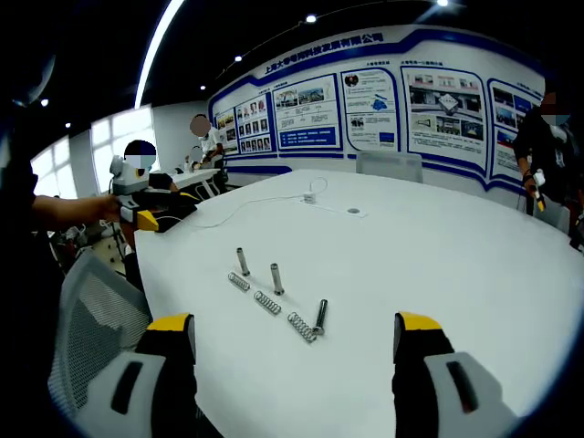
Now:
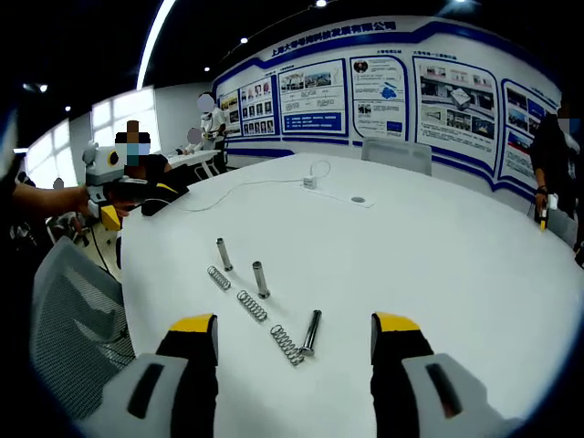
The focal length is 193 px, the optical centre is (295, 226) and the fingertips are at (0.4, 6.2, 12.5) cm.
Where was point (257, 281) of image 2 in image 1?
[274, 280]
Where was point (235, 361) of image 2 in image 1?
[255, 350]
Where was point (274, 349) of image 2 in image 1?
[290, 333]
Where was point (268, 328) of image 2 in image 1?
[285, 316]
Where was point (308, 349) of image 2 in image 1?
[320, 328]
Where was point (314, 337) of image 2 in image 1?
[323, 320]
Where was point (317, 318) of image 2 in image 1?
[324, 306]
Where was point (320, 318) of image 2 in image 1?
[327, 305]
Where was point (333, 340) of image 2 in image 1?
[339, 322]
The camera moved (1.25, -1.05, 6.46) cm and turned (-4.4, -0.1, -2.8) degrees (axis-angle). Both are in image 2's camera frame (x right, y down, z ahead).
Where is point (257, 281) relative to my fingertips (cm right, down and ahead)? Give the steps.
Same point in image 1: (274, 280)
Lens distortion: small
With the camera's turn undone = (274, 280) rotated by (4.4, 0.1, 2.8) degrees = (273, 263)
Parallax in y = 263 - 281 = -18 px
Pixels from centre = 263 - 226 = 37 px
Depth = (focal length · move down - pixels from centre · move ahead) / parallax = (193 · (-1.05) - 37 · 6.46) / (-18) = (-202.65 - 239.02) / (-18) = -441.67 / (-18) = 24.5 cm
Right of the camera ≈ -5.0 cm
Down from the camera ≈ 7.3 cm
From the fingertips = (right, down, depth) - fingertips = (-5.0, 7.3, 24.5) - (0.4, 6.2, 12.5) = (-5.4, 1.1, 12.0) cm
Would closing now pinch that exact spot? no
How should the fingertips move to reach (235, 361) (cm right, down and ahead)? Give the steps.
Same point in image 1: (255, 350)
Lens distortion: too large to triangulate
Estimated depth ≈ 16.6 cm
Right of the camera ≈ -6.5 cm
Down from the camera ≈ 14.8 cm
From the fingertips = (right, down, depth) - fingertips = (-6.5, 14.8, 16.6) - (0.4, 6.2, 12.5) = (-6.9, 8.6, 4.1) cm
Would closing now pinch that exact spot? no
